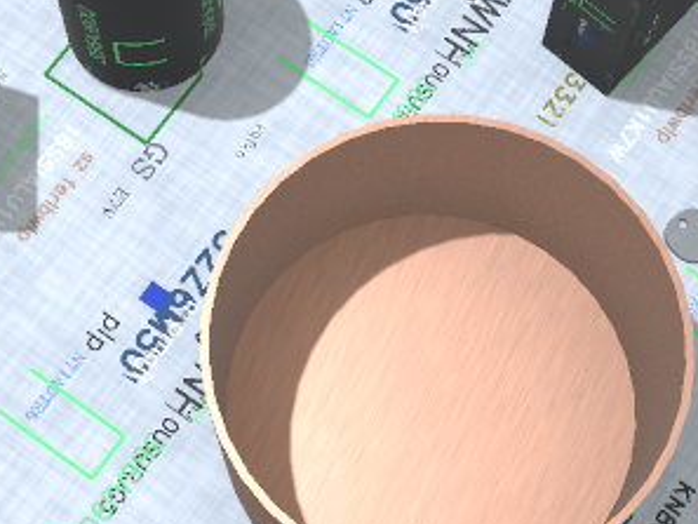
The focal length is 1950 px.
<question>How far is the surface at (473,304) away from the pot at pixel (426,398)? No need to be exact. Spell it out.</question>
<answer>Four centimetres</answer>
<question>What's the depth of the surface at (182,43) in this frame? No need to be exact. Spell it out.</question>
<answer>Seventy-seven centimetres</answer>
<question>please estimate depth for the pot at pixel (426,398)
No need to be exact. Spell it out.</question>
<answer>Seventy-six centimetres</answer>
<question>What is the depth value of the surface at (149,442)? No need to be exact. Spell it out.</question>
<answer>Seventy-six centimetres</answer>
